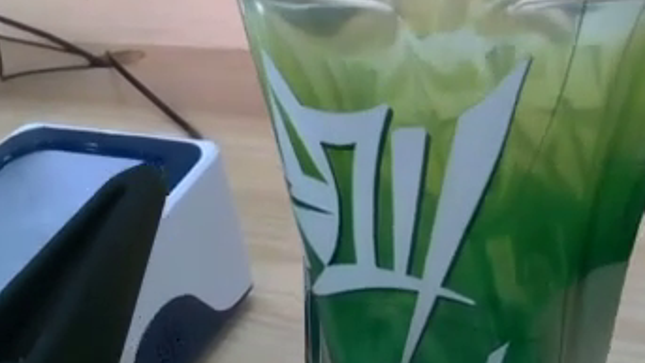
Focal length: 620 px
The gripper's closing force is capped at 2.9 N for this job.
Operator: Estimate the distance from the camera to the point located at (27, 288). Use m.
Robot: It's 0.090 metres away.
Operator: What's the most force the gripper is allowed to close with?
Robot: The closing force is capped at 2.9 N.
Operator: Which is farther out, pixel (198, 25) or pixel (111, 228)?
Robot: Pixel (198, 25) sits farther back.
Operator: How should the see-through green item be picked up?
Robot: Gently, by its sides, keeping it upright.
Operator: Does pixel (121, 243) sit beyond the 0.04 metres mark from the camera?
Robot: Yep.
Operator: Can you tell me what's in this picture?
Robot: A clear container with green coloring and pale, jagged lettering stands on a light wooden surface beside a white and dark blue device, with a dark gripper finger at the lower left and a thin dark cord behind.
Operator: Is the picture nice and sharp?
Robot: No, it looks somewhat soft and low in resolution.
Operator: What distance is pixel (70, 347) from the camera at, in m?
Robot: Depth: 0.086 metres.
